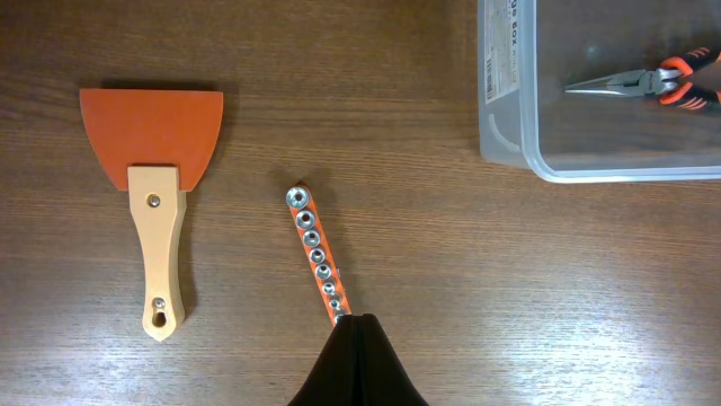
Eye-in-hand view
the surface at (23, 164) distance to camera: 27 cm
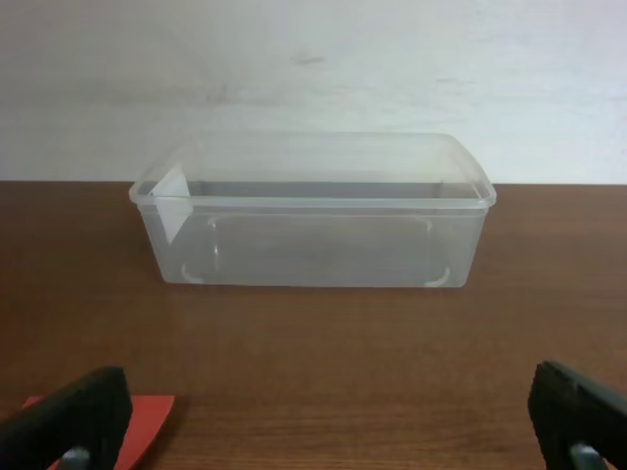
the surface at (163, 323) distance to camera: 37 cm
